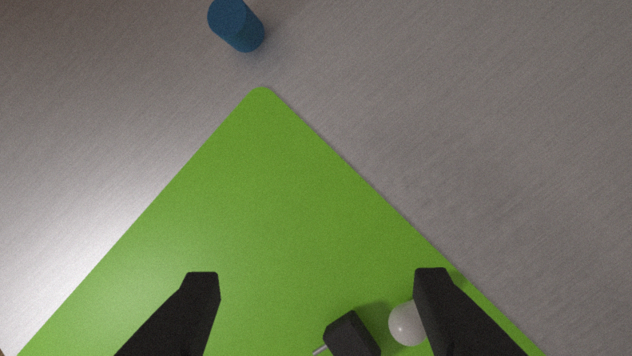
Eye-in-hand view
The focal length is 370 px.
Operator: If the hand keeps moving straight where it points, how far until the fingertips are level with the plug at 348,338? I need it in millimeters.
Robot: About 101 millimeters
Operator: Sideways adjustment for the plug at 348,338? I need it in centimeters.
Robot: Right by 2.5 centimeters
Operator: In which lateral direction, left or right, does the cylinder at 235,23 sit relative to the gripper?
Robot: Left
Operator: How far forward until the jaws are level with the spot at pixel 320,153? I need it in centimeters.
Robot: About 17.7 centimeters
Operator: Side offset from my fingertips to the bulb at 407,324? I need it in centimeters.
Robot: Right by 6.4 centimeters
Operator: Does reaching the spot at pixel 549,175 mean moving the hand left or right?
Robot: Right
